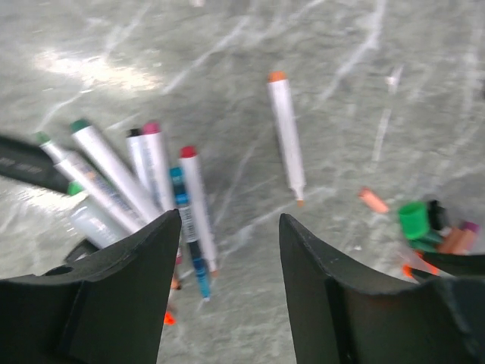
> Which one's nearer to the gripper jaws — the purple cap at (468, 225) or the green cap at (413, 214)?
[a] the purple cap
[b] the green cap
b
> Lateral offset, tool tip to the red cap at (187, 152)?
[a] 3.5cm to the left
[b] 3.5cm to the right
a
> Guess how far the blue pen at (183, 202) is from the lens.
[a] 22.7cm
[b] 2.8cm
[c] 11.3cm
[d] 5.7cm
a
> How far forward until the jaws are level with the red cap at (187, 152)?
[a] 4.8cm
[b] 11.9cm
[c] 7.6cm
[d] 18.8cm
c
> Which way is the blue pen at (183, 202) from the gripper, left or right?
[a] right
[b] left
b
